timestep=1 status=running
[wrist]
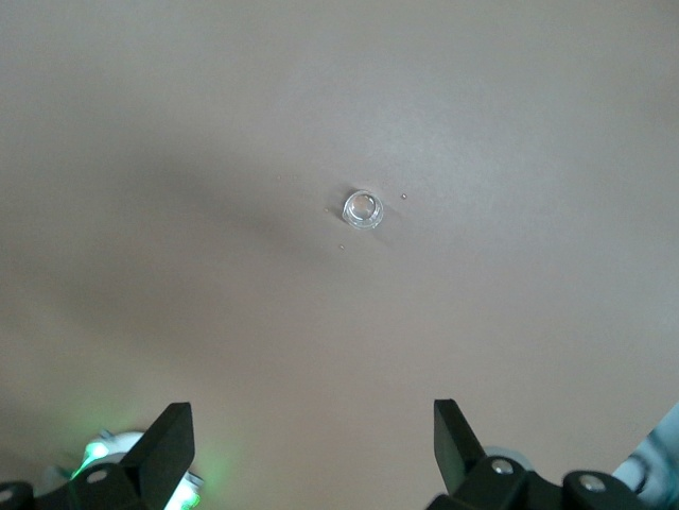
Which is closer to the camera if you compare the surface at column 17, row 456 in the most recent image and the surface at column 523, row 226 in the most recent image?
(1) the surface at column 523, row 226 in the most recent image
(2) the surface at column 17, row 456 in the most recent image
1
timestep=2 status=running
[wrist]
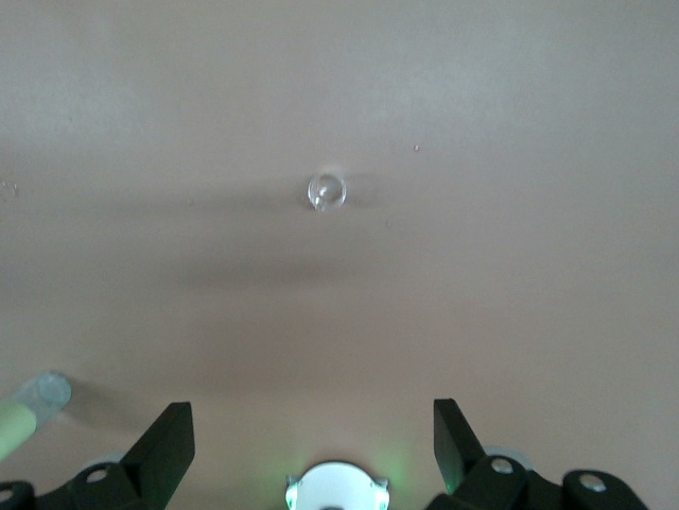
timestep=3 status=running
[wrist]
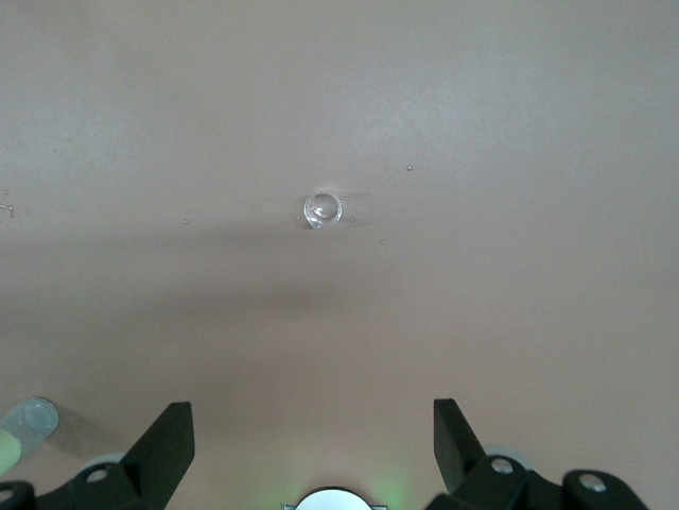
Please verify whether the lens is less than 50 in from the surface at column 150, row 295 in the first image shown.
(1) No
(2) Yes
2
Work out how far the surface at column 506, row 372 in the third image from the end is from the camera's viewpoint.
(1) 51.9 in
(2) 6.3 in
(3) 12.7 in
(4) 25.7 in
4
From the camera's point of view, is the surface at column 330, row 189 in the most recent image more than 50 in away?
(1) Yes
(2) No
2
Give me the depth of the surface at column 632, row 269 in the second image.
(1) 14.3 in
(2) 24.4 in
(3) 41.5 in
2
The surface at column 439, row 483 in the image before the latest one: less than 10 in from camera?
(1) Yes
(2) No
2
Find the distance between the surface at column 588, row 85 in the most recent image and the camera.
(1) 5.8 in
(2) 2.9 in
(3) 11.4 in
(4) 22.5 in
4
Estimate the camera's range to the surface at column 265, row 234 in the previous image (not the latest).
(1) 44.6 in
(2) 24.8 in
2
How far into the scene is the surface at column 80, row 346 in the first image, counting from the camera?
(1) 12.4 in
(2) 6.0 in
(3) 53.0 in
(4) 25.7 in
4
